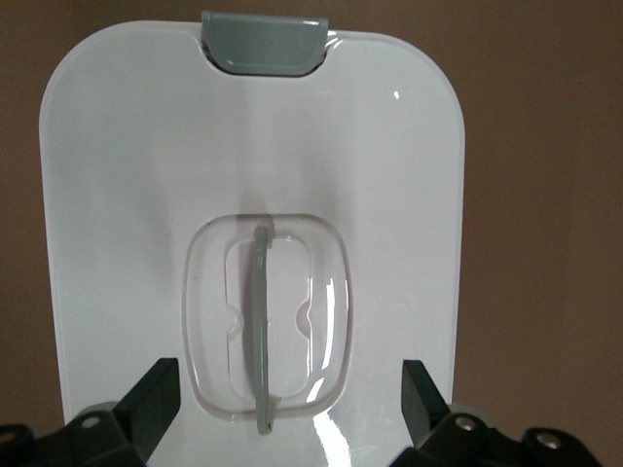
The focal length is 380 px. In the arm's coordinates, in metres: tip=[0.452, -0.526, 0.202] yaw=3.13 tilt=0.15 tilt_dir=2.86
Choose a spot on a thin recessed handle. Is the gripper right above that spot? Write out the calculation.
Thin recessed handle: pixel (265, 231)
Going straight down, the gripper lands at: (282, 328)
Error right in the picture ≈ -0.009 m
Error up in the picture ≈ 0.060 m
Picture right, in the arm's axes = (cos(yaw), sin(yaw)) = (cos(3.13), sin(3.13)) = (-1.000, 0.012)
Picture up, in the arm's axes = (-sin(yaw), cos(yaw)) = (-0.012, -1.000)
Move = error right * picture right + error up * picture up = -0.009 * (-1.000, 0.012) + 0.060 * (-0.012, -1.000) = (0.008, -0.060) m
New position = tip + move = (0.452, -0.526) + (0.008, -0.060) = (0.460, -0.586) m
Length of the move = sqrt(0.008^2 + (-0.060)^2) = 0.061 m
Lined up (within 0.02 m)? 0.061 >= 0.02, so no
